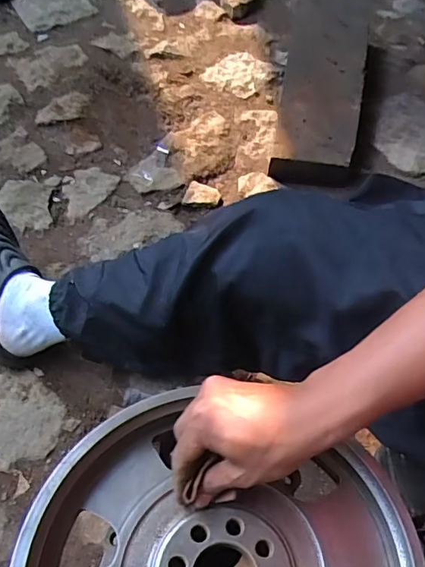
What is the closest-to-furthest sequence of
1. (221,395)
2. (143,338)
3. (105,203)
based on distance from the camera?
(221,395), (143,338), (105,203)

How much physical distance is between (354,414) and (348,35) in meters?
1.022

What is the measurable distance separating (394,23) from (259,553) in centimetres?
127.7

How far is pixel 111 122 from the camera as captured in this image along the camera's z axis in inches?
43.31

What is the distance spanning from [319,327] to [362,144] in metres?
0.652

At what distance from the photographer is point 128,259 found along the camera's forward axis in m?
0.631

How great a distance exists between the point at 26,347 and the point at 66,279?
0.133 meters

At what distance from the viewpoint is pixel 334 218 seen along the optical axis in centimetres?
46.7

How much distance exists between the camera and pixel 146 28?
1.258 metres

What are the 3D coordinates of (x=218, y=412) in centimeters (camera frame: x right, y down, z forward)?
(0.5, 9.5, 34.8)

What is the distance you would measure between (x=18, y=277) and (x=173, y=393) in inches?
15.60

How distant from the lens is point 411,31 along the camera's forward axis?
1.243 meters

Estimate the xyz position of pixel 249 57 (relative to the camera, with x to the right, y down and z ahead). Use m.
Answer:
(0.088, -0.507, 1.211)

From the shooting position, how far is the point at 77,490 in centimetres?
38.9

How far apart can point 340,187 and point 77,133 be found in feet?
1.773

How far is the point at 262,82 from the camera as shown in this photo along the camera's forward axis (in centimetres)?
114.5

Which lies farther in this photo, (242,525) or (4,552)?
(4,552)

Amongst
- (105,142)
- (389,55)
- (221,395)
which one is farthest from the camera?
(389,55)

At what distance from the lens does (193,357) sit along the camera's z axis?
63.1 centimetres

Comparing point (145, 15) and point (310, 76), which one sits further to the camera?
point (145, 15)

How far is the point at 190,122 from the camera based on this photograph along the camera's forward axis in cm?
108.4

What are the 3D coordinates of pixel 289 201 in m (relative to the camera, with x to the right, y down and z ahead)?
(0.075, -0.076, 0.487)

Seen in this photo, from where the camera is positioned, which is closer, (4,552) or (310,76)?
(4,552)
